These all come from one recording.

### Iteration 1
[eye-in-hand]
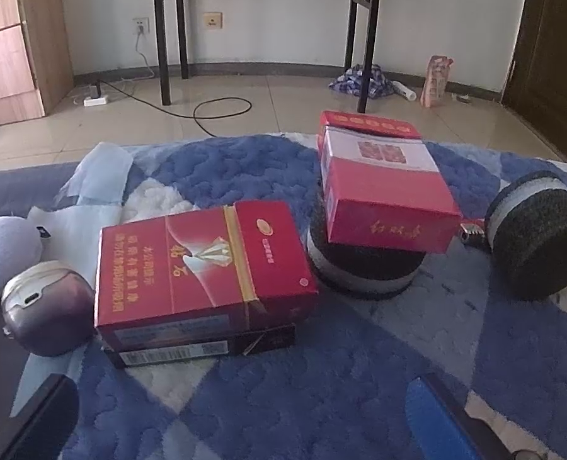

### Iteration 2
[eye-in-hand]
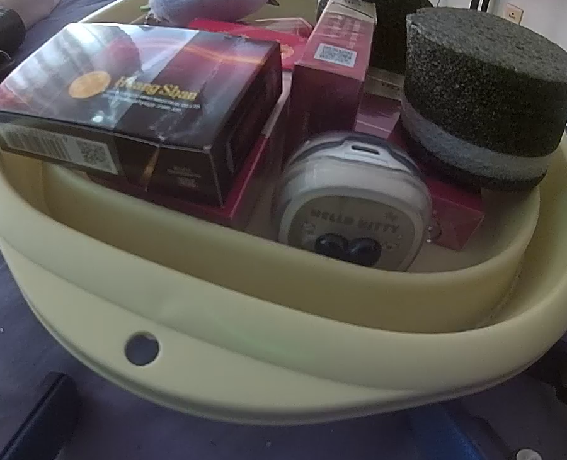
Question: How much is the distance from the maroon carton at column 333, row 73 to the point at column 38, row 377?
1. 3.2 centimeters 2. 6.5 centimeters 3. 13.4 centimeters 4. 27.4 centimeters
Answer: 3

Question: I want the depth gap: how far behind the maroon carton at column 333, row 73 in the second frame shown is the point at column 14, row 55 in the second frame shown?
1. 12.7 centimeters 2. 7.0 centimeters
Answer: 1

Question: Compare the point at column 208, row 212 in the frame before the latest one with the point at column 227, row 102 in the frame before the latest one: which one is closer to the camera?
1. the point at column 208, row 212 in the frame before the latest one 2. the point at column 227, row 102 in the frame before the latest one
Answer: 1

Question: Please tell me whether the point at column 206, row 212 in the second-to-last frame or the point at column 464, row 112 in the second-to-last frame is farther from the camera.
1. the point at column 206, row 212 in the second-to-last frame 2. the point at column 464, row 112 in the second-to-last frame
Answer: 2

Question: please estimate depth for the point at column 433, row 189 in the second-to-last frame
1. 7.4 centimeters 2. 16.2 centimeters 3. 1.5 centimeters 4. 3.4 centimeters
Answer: 2

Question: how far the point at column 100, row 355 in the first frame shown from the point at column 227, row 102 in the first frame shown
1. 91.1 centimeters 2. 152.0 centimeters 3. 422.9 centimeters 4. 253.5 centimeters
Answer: 2

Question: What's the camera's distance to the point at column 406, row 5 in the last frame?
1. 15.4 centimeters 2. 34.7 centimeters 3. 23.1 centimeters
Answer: 1

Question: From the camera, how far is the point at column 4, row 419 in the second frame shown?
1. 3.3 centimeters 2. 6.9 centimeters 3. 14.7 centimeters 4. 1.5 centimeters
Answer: 2

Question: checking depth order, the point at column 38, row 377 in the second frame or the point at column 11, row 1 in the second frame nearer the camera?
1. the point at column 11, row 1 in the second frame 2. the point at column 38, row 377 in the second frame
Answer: 2

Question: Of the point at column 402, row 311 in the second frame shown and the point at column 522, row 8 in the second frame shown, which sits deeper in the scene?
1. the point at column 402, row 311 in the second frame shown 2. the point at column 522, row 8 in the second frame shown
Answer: 2

